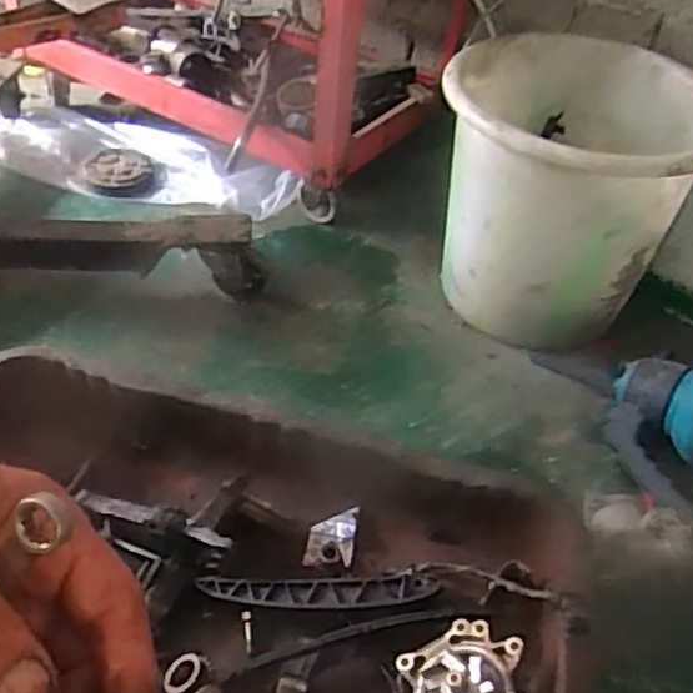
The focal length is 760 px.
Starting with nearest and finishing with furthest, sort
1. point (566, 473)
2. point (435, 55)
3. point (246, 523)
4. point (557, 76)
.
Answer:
point (246, 523), point (566, 473), point (557, 76), point (435, 55)

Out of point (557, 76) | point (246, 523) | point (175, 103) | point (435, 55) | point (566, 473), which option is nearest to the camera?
point (246, 523)

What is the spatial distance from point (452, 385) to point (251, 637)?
0.415 meters

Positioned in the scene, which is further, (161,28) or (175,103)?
(161,28)

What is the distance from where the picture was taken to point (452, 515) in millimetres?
744

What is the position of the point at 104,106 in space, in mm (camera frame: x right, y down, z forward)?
(-445, -440, 1405)

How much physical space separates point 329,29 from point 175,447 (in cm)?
56.7

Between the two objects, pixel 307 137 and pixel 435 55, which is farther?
pixel 435 55

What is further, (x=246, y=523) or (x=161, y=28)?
(x=161, y=28)

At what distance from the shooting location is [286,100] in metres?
1.189

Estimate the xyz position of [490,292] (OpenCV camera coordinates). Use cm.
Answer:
(18.0, -6.7, 96.6)

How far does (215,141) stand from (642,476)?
2.615 feet

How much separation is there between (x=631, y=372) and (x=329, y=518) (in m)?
0.412

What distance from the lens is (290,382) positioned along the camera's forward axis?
3.075 feet

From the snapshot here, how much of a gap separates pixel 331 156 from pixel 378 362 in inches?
12.38

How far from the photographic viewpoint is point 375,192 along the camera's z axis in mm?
1249

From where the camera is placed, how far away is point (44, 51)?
1.250 m

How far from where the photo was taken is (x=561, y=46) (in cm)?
100.9

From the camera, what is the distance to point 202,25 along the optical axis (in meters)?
1.375

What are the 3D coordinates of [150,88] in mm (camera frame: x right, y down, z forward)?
(-306, -402, 1196)

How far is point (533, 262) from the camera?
0.912 m

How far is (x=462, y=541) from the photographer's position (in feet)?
2.459

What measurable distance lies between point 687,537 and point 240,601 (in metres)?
0.426
